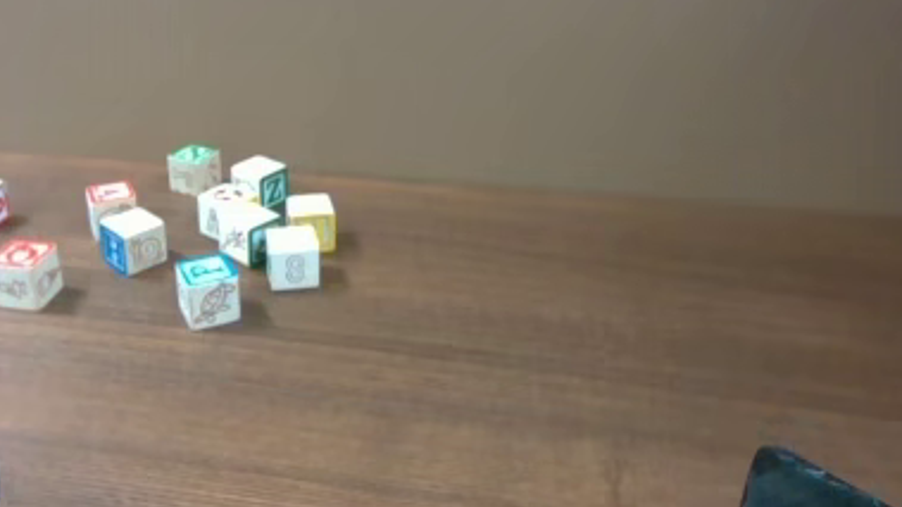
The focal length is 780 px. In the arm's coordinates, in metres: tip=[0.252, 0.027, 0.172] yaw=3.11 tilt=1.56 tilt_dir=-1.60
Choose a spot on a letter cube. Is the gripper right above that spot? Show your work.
Letter cube: pixel (134, 248)
Going straight down, the gripper lands: below the image
Gap right in the image ≈ -0.144 m
Gap up in the image ≈ 0.349 m
Image right, in the arm's axes = (cos(yaw), sin(yaw)) = (cos(3.11), sin(3.11)) = (-1.000, 0.032)
Image up, in the arm's axes = (-sin(yaw), cos(yaw)) = (-0.032, -1.000)
Move = gap right × image right + gap up × image up = -0.144 × (-1.000, 0.032) + 0.349 × (-0.032, -1.000) = (0.133, -0.354) m
Goal = tip + move = (0.252, 0.027) + (0.133, -0.354) = (0.385, -0.327) m
Length of the move = √(0.133² + (-0.354)²) = 0.378 m
Lined up (within 0.02 m)? 0.378 ≥ 0.02, so no
